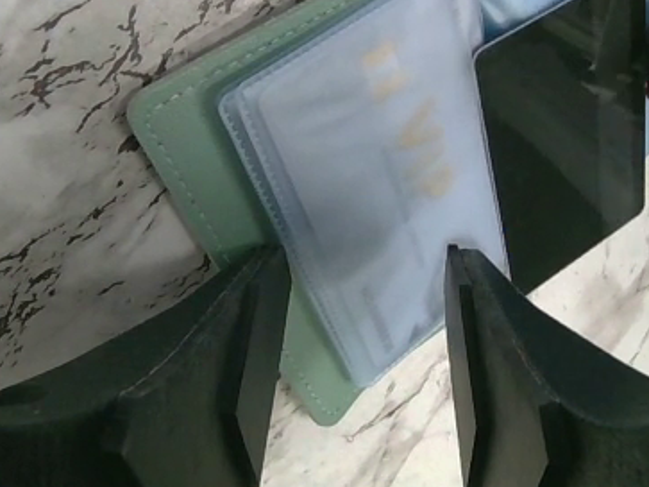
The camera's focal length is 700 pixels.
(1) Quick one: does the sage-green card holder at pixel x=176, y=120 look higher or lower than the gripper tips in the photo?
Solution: higher
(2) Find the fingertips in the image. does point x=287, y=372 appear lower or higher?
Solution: lower
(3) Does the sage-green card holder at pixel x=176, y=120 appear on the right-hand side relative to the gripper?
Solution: no
